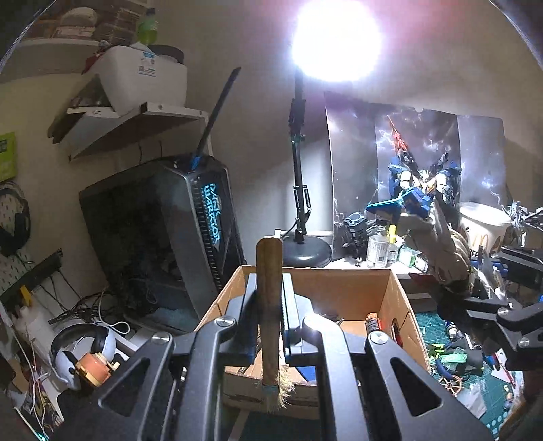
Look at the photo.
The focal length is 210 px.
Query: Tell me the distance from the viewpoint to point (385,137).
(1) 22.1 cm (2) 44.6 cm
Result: 2
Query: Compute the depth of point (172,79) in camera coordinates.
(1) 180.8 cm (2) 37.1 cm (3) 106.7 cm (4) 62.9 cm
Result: 2
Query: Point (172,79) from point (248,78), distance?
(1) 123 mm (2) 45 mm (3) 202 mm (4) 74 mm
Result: 3
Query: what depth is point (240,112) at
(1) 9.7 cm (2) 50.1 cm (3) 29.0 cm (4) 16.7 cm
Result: 2
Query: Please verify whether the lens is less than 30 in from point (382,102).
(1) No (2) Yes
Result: 2
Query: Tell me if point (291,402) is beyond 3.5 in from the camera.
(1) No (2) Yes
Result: 2
